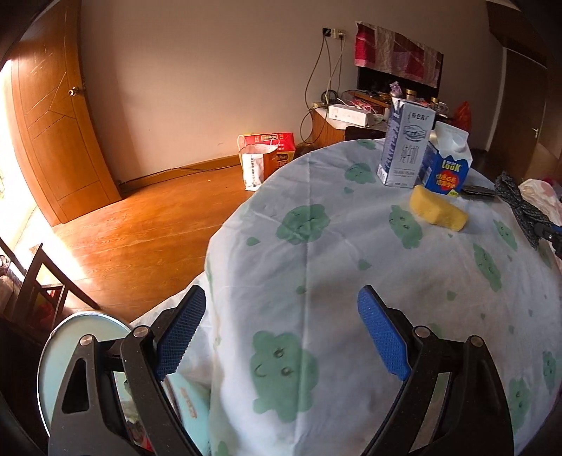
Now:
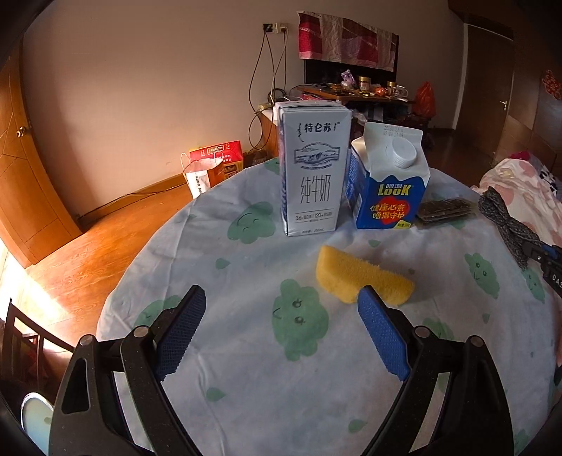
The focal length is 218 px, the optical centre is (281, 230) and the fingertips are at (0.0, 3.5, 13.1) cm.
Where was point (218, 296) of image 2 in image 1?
[351, 208]
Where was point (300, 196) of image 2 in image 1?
[400, 157]
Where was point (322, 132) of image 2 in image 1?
[420, 119]
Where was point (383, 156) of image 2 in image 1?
[446, 142]
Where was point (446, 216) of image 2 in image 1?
[481, 193]
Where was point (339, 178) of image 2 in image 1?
[422, 151]
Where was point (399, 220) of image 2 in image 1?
[451, 189]
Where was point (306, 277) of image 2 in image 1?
[404, 206]
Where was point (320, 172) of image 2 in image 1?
[414, 143]
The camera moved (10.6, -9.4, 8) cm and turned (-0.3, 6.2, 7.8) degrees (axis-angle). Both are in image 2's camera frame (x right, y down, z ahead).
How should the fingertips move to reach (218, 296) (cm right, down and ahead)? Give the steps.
In image 1: (351, 208)
Lens distortion: too large to triangulate
Estimated depth ~ 17.5 cm
Right of the camera ~ -5.4 cm
Down from the camera ~ 5.7 cm
From the fingertips = (right, down, depth) - fingertips = (-5.4, 5.7, 17.5) - (0.0, 3.5, 13.1) = (-5.4, 2.2, 4.4) cm
Between the fingers? no
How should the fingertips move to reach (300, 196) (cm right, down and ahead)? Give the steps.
In image 1: (400, 157)
Lens distortion: too large to triangulate
Estimated depth ~ 19.5 cm
Right of the camera = (x - centre x) * depth / focal length = (300 - 281) * 19.5 / 218 = 1.7 cm
Down from the camera = (y - centre y) * depth / focal length = (196 - 230) * 19.5 / 218 = -3.0 cm
From the fingertips = (right, down, depth) - fingertips = (1.7, -3.0, 19.5) - (0.0, 3.5, 13.1) = (1.7, -6.5, 6.4) cm
Between the fingers? no
